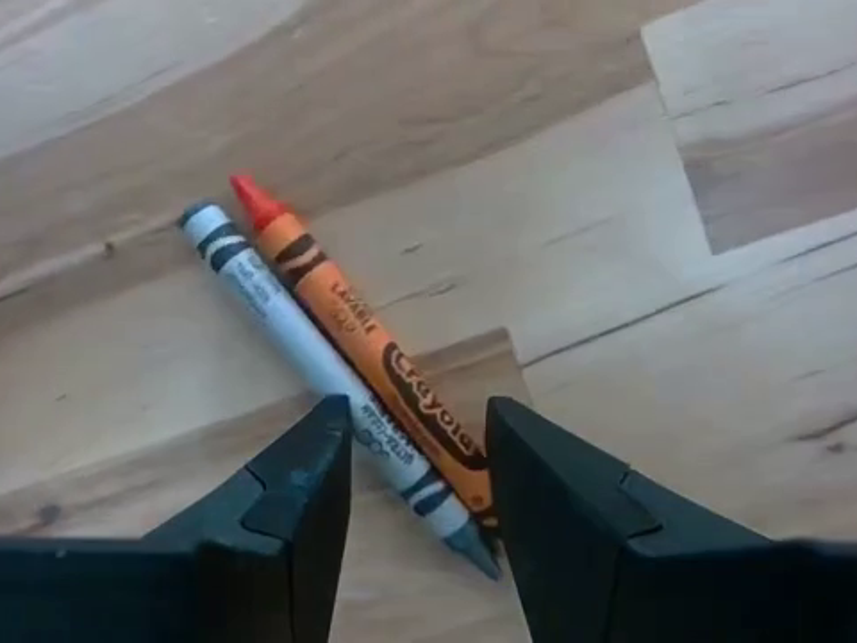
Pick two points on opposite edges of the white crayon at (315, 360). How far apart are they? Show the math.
Physical size ≈ 9.1 cm
Edge pixels: (191, 208), (491, 574)
Size in the image = √((491 - 191)² + (574 - 208)²) = 473 px
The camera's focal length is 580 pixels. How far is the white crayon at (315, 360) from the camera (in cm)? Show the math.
Depth = focal length × physical size / size in the image = 580 × 9.1 / 473 = 11.2 cm
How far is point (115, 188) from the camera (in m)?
0.115
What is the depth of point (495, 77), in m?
0.105
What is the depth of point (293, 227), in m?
0.110
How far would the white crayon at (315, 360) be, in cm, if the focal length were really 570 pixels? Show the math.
Depth = focal length × physical size / size in the image = 570 × 9.1 / 473 = 11.0 cm
